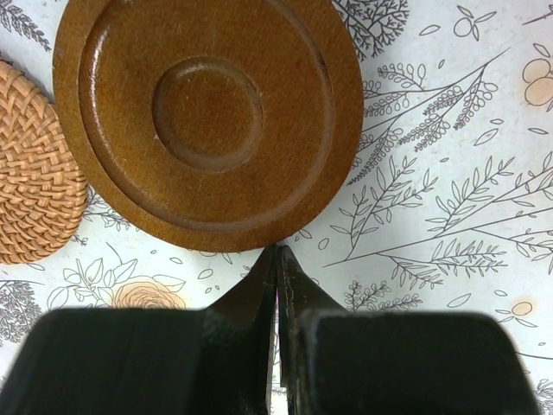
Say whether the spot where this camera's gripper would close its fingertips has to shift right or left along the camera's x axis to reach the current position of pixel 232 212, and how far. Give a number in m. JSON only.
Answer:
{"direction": "left", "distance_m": 0.018}

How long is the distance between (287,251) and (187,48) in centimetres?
8.0

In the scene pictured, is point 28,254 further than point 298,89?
Yes

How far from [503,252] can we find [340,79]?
0.341ft

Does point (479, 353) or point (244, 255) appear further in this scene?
point (244, 255)

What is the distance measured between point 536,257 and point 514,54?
8.5cm

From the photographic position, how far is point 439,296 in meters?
0.156

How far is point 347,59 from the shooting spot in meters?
0.107

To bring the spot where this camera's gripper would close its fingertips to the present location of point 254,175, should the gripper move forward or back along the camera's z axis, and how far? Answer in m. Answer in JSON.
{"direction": "back", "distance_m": 0.021}

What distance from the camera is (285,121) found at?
11.9 cm

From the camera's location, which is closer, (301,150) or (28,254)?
(301,150)

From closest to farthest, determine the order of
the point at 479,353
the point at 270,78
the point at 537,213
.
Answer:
1. the point at 479,353
2. the point at 270,78
3. the point at 537,213

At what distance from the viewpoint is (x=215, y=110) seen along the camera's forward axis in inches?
4.77

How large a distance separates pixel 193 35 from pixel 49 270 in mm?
134

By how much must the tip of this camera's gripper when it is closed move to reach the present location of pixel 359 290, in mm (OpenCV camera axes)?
(38, 18, 8)

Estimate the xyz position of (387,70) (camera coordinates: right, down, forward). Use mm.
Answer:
(38, -50, 118)

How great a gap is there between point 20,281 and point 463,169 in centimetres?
21.3

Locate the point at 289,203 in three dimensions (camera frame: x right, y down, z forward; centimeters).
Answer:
(0.4, -0.3, 13.1)

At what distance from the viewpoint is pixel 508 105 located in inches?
4.73

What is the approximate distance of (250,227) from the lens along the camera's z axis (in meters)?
0.136

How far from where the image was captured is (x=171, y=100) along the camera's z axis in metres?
0.120

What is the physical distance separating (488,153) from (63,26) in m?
0.155

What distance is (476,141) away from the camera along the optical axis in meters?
0.126

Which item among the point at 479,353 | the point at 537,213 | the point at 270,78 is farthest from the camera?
the point at 537,213

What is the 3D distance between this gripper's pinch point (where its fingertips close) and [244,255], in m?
0.016

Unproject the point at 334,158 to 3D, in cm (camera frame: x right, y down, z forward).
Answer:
(2.0, -1.9, 12.1)

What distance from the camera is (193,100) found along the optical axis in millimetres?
120
